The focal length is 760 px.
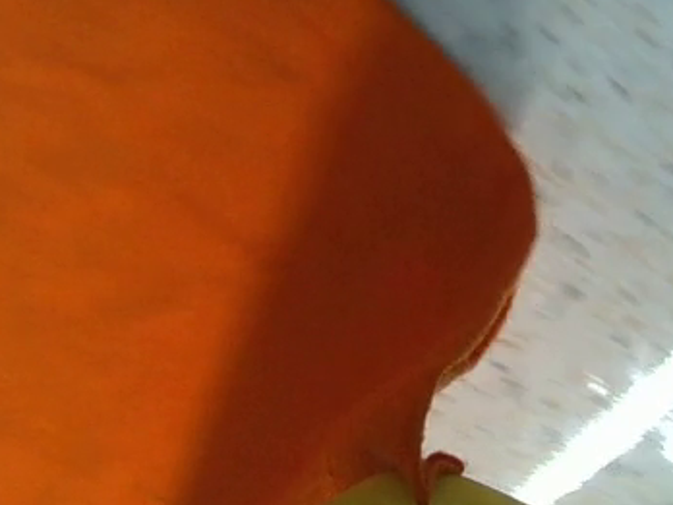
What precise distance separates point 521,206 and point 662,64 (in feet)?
0.128

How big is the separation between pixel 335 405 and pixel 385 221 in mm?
49

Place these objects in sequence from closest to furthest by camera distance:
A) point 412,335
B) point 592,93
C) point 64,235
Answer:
point 592,93 → point 412,335 → point 64,235

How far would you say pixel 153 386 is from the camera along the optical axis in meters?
0.201

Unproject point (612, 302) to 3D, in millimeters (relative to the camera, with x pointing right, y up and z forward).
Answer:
(59, -11, 158)

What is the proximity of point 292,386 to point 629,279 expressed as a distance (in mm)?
83

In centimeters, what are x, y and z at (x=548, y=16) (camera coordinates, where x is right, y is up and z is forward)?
(4.1, 4.5, 14.0)

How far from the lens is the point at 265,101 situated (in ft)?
0.534

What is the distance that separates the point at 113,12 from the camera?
0.165m

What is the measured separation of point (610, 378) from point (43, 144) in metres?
0.141

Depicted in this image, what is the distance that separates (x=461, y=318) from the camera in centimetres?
16.7

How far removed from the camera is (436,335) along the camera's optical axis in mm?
170

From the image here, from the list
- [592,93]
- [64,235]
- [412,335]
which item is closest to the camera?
[592,93]

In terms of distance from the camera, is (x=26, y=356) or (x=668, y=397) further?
(x=26, y=356)

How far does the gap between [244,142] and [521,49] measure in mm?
63

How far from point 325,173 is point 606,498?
10.2cm

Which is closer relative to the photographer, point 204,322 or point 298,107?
point 298,107

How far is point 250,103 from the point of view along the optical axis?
0.164 meters

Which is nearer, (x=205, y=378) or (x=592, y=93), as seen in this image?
(x=592, y=93)

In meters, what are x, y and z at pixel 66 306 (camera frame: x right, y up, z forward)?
(-0.068, -0.014, 0.200)

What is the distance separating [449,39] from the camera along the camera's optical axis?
5.82 inches

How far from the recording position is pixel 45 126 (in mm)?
181

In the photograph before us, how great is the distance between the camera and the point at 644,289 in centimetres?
15.5
